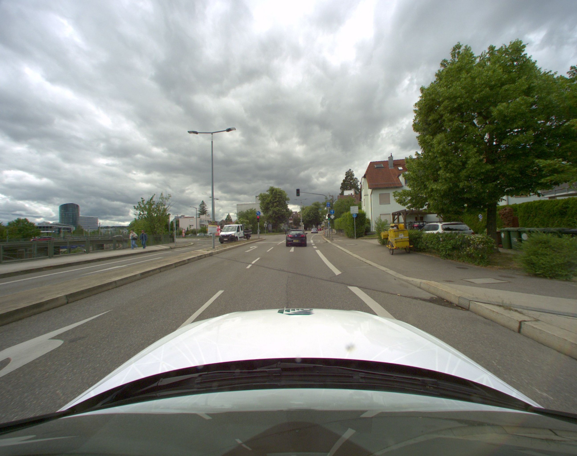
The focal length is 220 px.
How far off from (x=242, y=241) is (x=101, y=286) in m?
17.5

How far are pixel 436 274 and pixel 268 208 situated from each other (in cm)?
6469

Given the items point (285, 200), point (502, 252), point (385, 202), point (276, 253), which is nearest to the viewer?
point (502, 252)

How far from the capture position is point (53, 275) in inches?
341

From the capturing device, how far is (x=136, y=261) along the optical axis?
1184 cm

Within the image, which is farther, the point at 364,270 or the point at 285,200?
the point at 285,200

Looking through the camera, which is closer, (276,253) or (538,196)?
(538,196)

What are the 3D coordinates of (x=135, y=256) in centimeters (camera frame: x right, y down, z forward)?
(-1093, 206, 1501)

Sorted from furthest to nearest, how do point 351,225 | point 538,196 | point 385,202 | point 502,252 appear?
point 385,202 > point 351,225 > point 502,252 > point 538,196

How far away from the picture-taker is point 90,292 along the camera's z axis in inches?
197

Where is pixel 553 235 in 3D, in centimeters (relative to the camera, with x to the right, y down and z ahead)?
(636, 22, 526)

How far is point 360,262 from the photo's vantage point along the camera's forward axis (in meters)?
9.48

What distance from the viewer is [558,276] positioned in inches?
196

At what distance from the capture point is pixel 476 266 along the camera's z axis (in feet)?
23.7

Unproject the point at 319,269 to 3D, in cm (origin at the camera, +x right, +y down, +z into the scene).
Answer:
(99, 156, 796)

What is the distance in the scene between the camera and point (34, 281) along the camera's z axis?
7554 mm

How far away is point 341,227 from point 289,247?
15999mm

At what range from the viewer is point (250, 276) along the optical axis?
686cm

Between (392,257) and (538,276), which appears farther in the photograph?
(392,257)

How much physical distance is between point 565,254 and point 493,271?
1.63 metres

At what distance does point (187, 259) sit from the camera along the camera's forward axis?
9714 millimetres

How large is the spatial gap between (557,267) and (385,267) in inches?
160

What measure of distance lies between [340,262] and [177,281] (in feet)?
20.7
